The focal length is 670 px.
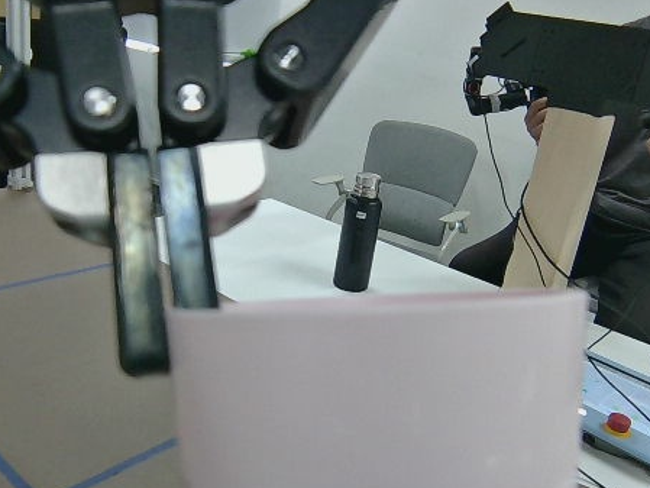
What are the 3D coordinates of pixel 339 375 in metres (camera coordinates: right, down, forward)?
(0.002, 0.021, 0.106)

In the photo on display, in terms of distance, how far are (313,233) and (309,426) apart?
1.482 meters

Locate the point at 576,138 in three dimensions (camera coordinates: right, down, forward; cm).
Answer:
(45.0, -18.9, 121.1)

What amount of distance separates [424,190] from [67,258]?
1.781 metres

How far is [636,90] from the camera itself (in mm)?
1131

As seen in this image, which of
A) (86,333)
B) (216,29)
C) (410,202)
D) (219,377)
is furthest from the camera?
(410,202)

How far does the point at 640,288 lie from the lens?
1.463m

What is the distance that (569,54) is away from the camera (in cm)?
118.8

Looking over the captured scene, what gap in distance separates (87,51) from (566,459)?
0.391 ft

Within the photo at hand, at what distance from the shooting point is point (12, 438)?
1.995ft

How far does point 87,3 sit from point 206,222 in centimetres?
4.6

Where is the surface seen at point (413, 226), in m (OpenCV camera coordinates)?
(0.336, -0.066, 2.562)

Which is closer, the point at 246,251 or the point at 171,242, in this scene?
the point at 171,242

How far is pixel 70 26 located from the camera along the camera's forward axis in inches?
4.91

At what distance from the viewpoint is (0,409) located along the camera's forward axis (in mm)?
647

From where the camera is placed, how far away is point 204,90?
0.131m

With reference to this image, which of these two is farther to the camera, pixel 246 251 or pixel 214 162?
pixel 246 251

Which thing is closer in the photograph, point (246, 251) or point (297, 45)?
point (297, 45)

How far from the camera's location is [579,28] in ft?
3.827

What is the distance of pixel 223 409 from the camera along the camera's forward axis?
109mm

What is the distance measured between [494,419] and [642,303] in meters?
1.482

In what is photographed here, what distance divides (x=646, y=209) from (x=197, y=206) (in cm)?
164.0

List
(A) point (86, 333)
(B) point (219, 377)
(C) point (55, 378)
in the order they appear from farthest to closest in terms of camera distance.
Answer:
(A) point (86, 333), (C) point (55, 378), (B) point (219, 377)
